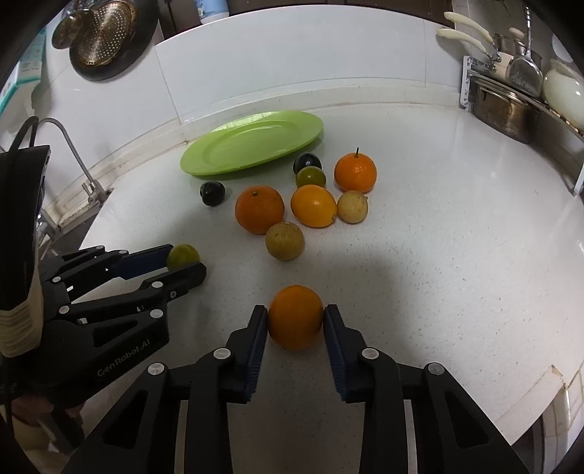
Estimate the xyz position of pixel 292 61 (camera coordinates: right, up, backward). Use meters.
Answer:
(-0.004, 0.364, -0.319)

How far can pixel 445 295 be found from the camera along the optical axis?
123 mm

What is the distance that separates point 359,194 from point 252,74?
36.1cm

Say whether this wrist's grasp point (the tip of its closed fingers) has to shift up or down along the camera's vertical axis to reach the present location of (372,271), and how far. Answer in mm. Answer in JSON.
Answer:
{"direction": "up", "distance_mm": 23}

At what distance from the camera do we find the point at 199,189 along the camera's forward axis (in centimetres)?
25.0

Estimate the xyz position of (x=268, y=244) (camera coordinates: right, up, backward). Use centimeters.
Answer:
(-1.9, 0.4, -15.4)

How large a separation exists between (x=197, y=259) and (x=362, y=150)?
22.5cm

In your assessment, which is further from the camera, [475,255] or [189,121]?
[189,121]

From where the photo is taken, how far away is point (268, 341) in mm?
126

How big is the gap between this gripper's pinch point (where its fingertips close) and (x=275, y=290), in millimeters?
25

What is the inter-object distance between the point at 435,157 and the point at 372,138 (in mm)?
93

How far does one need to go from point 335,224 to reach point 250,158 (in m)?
0.16

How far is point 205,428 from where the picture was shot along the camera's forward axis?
0.139 ft

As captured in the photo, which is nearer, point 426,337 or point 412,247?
point 426,337

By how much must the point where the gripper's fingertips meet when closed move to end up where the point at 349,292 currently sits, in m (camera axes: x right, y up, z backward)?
(0.033, 0.010, -0.009)

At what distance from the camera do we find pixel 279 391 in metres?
0.10

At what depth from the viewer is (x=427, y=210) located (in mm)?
173

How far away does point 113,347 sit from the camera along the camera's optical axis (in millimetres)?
61

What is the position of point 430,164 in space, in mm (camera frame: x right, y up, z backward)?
(161, 102, -219)

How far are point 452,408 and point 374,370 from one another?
0.03 metres

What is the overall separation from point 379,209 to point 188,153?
28.5 cm

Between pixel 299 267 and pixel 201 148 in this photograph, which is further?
pixel 201 148

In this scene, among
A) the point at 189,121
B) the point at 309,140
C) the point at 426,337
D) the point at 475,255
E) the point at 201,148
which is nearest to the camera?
the point at 426,337

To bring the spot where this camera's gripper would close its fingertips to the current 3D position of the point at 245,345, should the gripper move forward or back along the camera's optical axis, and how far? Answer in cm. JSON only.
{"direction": "back", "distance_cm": 4.7}

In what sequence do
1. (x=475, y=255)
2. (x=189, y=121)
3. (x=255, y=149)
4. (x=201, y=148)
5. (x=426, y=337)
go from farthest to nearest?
1. (x=189, y=121)
2. (x=201, y=148)
3. (x=255, y=149)
4. (x=475, y=255)
5. (x=426, y=337)

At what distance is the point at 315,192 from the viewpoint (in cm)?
16.3

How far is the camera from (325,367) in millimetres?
111
